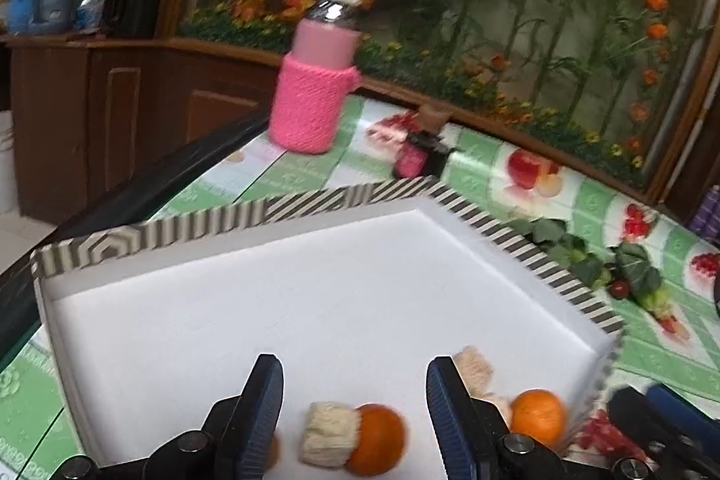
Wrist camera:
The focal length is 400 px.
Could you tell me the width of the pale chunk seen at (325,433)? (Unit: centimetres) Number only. 2
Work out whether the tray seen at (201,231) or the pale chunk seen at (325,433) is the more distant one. tray
